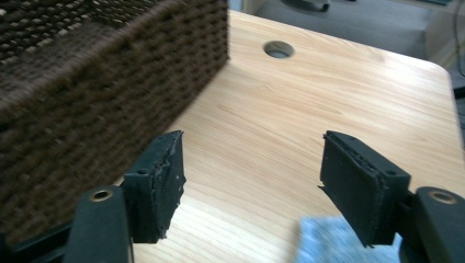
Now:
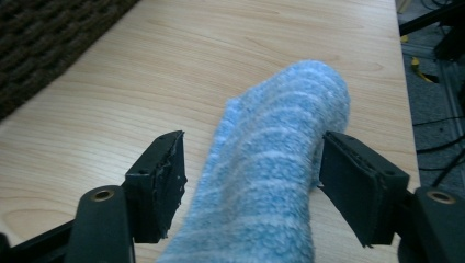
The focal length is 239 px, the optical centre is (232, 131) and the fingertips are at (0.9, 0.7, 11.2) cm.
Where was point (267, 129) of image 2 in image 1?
out of view
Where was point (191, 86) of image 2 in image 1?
[260, 188]
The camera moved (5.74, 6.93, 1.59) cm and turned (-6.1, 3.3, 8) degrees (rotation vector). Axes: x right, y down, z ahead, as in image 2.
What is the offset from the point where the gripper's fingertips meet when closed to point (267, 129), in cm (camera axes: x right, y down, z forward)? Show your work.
Match in image 1: out of view, so can't triangulate
Depth by eye ≈ 12.2 cm
Right of the camera = (x - centre x) * depth / focal length = (267 - 232) * 12.2 / 239 = 1.8 cm
Down from the camera = (y - centre y) * depth / focal length = (129 - 131) * 12.2 / 239 = -0.1 cm
Offset = (right, down, depth) - fingertips = (1.8, -0.1, 12.2) - (0.9, 0.7, 11.2) = (0.9, -0.8, 1.0) cm
Between the fingers? maybe
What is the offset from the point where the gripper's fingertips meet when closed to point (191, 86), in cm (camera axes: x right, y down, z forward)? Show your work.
Match in image 1: (260, 188)
Lens distortion: small
Without the rotation = (260, 188) rotated by (6.1, -3.3, -8) degrees = (251, 158)
Shift in y = 158 - 86 = 72 px
Pixels from centre = 158 - 131 = 27 px
Depth = (focal length * move down - pixels from centre * move ahead) / shift = (239 * 6.93 - 27 * 1.59) / 72 = (1656.27 - 42.93) / 72 = 1613.34 / 72 = 22.4 cm
Right of the camera = (x - centre x) * depth / focal length = (191 - 232) * 22.4 / 239 = -3.8 cm
Down from the camera = (y - centre y) * depth / focal length = (86 - 131) * 22.4 / 239 = -4.2 cm
Offset = (right, down, depth) - fingertips = (-3.8, -4.2, 22.4) - (0.9, 0.7, 11.2) = (-4.7, -4.9, 11.2) cm
Between the fingers? no
